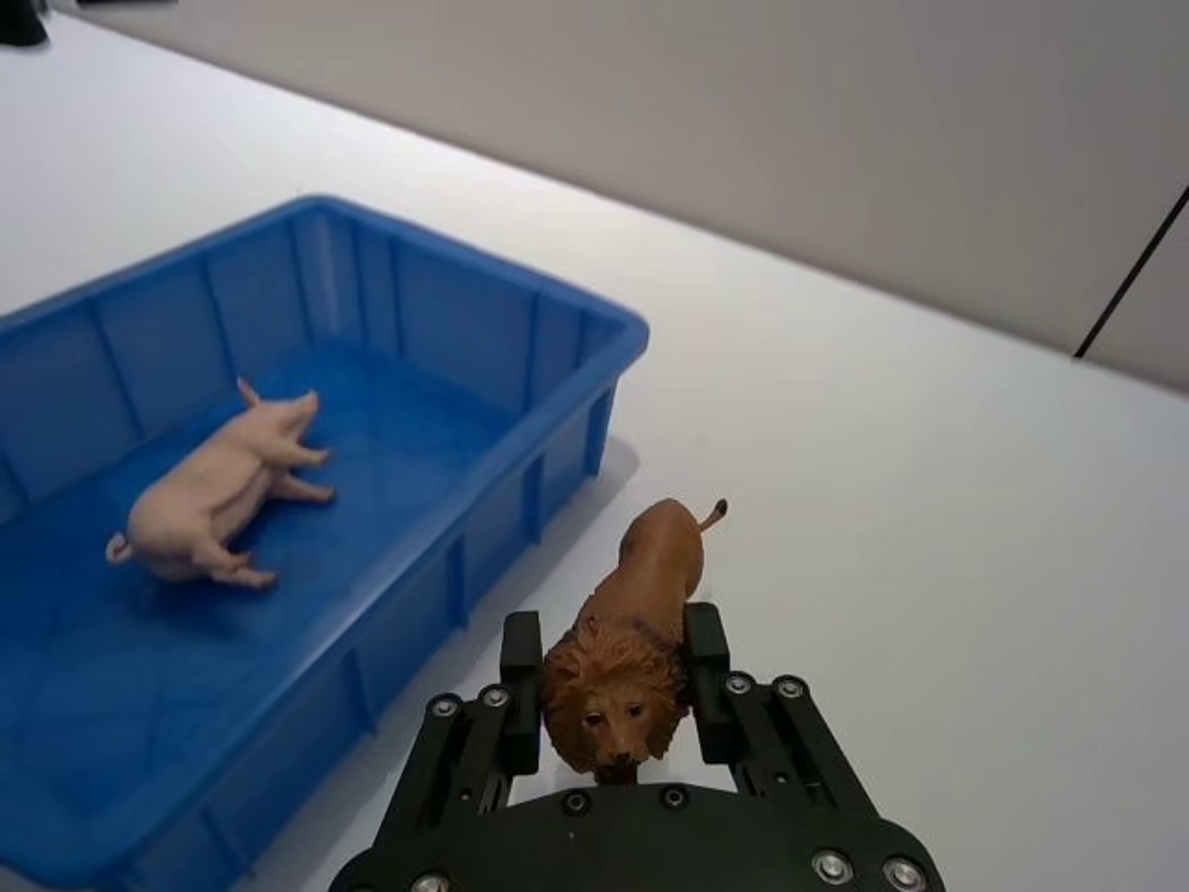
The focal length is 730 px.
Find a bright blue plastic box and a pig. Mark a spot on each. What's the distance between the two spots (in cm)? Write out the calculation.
Bright blue plastic box: pixel (175, 716), depth ≈ 22.3 cm
Pig: pixel (182, 521), depth ≈ 24.5 cm
Offset in the image plane ≈ 5.9 cm
Depth offset = 24.5 − 22.3 = 2.2 cm
Total distance = √(offset in the image plane² + depth offset²) = √(5.9² + 2.2²) = 6.3 cm
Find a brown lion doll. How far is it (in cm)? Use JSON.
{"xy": [617, 707], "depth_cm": 14.9}
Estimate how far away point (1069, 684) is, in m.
0.272
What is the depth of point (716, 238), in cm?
52.7
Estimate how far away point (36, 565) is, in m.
0.254
